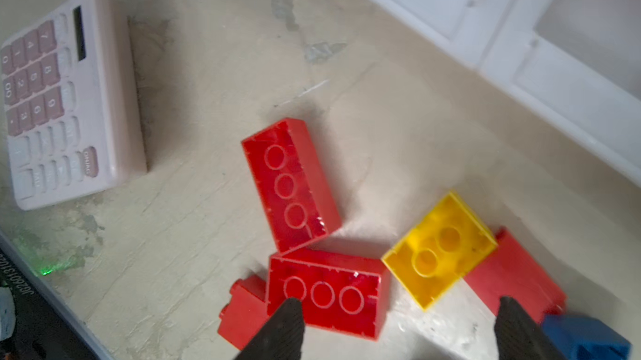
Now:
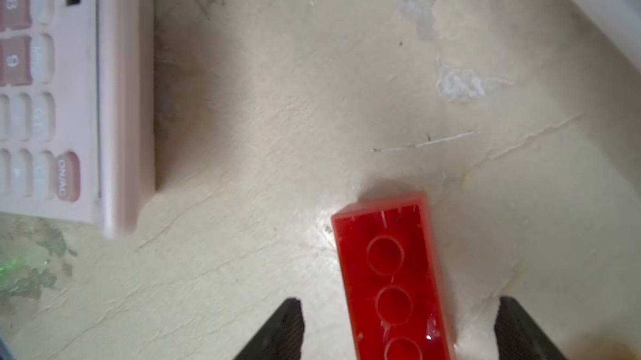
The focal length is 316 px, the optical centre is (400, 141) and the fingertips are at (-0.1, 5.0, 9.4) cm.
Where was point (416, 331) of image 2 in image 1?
[302, 199]
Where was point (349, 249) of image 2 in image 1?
[254, 157]
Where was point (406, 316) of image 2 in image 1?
[294, 191]
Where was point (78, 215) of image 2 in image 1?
[99, 184]
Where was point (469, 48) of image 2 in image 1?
[317, 28]
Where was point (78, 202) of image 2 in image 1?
[98, 175]
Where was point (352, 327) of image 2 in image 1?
[263, 205]
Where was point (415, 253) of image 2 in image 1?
[292, 151]
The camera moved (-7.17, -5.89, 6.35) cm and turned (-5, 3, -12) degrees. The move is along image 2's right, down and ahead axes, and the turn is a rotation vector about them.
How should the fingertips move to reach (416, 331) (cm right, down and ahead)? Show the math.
Match in image 1: (302, 199)
Lens distortion: small
Without the rotation = (302, 199) rotated by (5, -3, 12) degrees = (277, 148)
Shift in y = 148 - 331 = -183 px
Pixels from centre = 148 - 141 = 7 px
Depth = (focal length * move down - pixels from centre * move ahead) / shift = (316 * (-5.89) - 7 * 6.35) / (-183) = (-1861.24 - 44.45) / (-183) = -1905.69 / (-183) = 10.4 cm
Right of the camera ~ 0.5 cm
Down from the camera ~ 5.9 cm
From the fingertips = (right, down, depth) - fingertips = (0.5, 5.9, 10.4) - (-0.1, 5.0, 9.4) = (0.6, 0.9, 1.0) cm
If I closed now, would that point be between the fingertips? maybe
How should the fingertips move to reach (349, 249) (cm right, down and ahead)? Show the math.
Match in image 1: (254, 157)
Lens distortion: small
Without the rotation = (254, 157) rotated by (5, -3, 12) degrees = (236, 96)
Shift in y = 96 - 249 = -153 px
Pixels from centre = 96 - 141 = -45 px
Depth = (focal length * move down - pixels from centre * move ahead) / shift = (316 * (-5.89) - (-45) * 6.35) / (-153) = (-1861.24 - (-285.75)) / (-153) = -1575.49 / (-153) = 10.3 cm
Right of the camera ~ -1.7 cm
Down from the camera ~ 3.3 cm
From the fingertips = (right, down, depth) - fingertips = (-1.7, 3.3, 10.3) - (-0.1, 5.0, 9.4) = (-1.6, -1.7, 0.9) cm
If I closed now, would that point be between the fingertips? no
